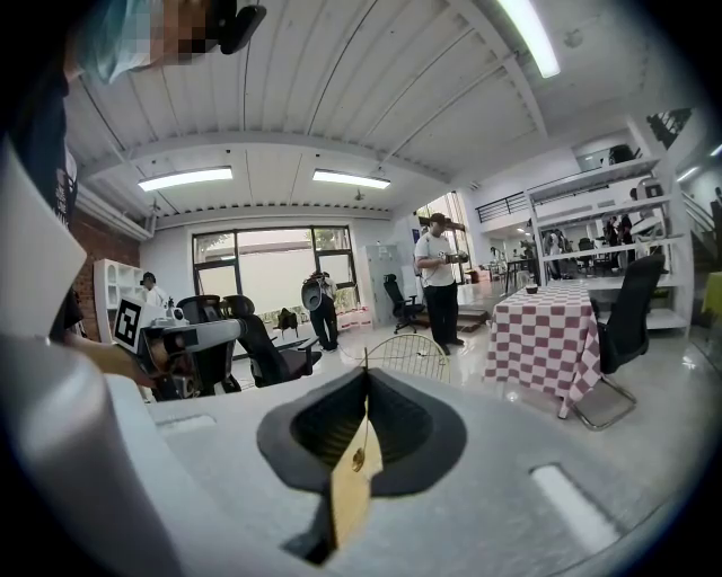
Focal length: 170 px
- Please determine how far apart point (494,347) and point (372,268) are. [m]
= 3.11
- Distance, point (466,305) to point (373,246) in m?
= 2.50
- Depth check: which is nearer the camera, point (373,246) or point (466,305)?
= point (466,305)
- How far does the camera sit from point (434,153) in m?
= 2.42
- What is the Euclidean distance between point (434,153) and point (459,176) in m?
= 0.96
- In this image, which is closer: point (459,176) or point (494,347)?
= point (494,347)
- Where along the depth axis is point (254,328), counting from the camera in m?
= 1.11
